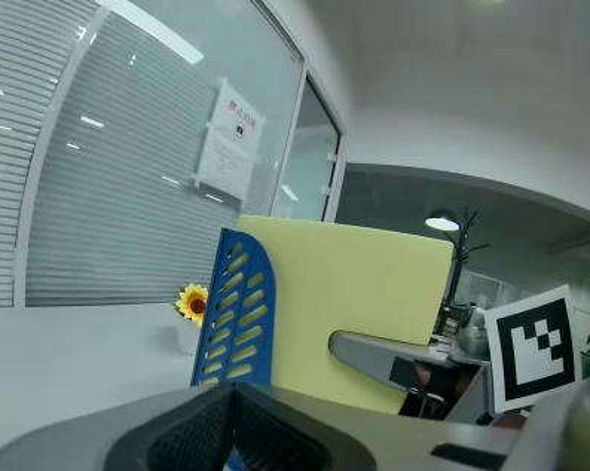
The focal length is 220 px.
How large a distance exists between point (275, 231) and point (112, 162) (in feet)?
2.069

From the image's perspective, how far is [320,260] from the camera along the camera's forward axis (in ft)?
0.743

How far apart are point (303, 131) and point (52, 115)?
5.014ft

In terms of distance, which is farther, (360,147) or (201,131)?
(360,147)

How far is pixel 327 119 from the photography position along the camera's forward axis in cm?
201.9

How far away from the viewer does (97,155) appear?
48.5cm

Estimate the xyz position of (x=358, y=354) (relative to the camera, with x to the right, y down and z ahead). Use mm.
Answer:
(57, 95, 172)

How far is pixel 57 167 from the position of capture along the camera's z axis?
0.386m

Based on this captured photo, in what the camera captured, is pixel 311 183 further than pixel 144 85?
Yes

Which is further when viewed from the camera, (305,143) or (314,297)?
(305,143)

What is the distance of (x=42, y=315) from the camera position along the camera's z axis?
309 millimetres

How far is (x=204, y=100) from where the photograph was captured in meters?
0.799

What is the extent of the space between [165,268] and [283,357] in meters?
0.718

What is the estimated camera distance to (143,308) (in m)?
0.620

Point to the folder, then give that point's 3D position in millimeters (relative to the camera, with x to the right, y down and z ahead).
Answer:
[351,294], at (54, 53, 207)

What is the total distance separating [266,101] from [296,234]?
1.151 metres

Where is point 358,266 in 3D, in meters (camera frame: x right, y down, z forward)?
(0.059, 0.028, 0.211)

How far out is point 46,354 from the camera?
21.8 cm
